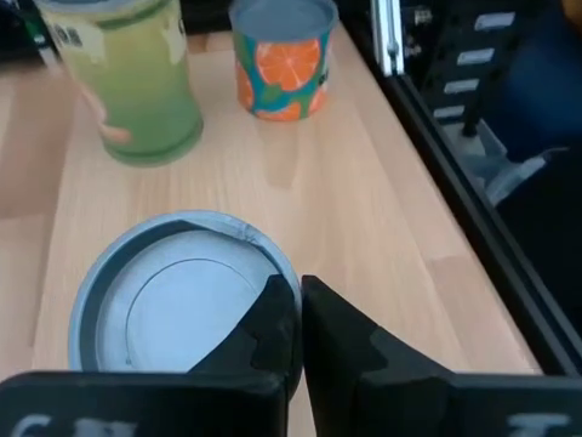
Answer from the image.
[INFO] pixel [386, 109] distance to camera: 13 inches
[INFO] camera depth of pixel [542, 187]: 20 inches
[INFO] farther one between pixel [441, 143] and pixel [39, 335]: pixel [441, 143]
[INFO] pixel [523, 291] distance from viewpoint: 10 inches
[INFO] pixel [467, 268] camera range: 10 inches
